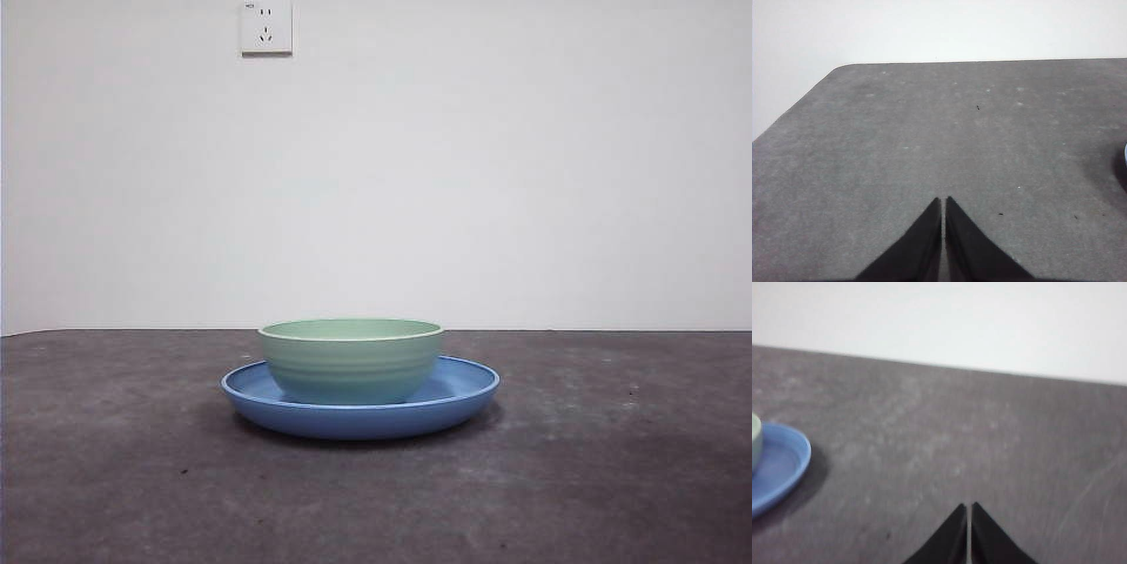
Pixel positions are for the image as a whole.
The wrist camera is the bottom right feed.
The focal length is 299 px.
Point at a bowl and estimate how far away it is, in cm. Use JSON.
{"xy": [753, 442], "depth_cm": 29.1}
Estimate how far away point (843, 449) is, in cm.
39.1
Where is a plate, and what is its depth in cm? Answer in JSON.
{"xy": [779, 466], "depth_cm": 34.7}
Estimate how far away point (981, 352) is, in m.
0.70
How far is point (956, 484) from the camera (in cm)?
34.1
